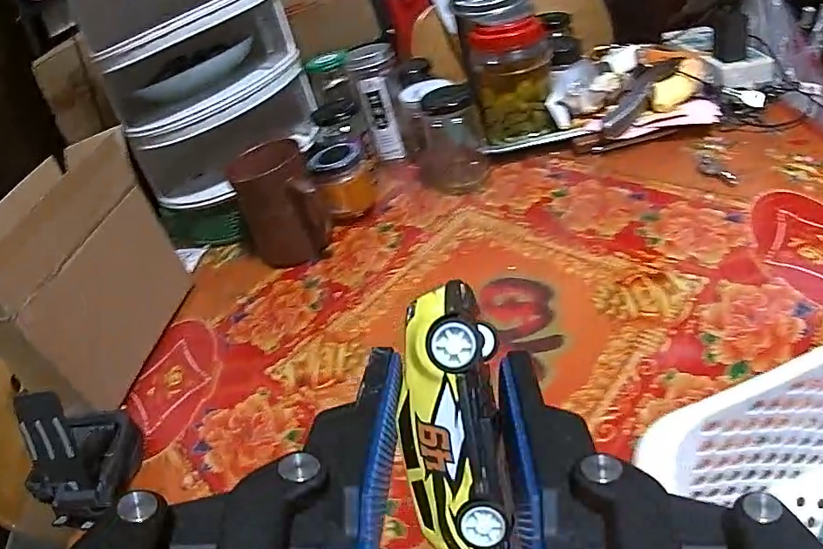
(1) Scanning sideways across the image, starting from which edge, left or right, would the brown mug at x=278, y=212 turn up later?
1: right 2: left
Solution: 1
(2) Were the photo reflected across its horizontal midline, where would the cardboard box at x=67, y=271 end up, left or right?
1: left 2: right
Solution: 1
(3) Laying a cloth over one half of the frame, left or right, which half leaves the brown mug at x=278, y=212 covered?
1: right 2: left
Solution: 2
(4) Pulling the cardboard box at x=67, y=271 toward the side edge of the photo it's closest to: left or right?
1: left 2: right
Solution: 1
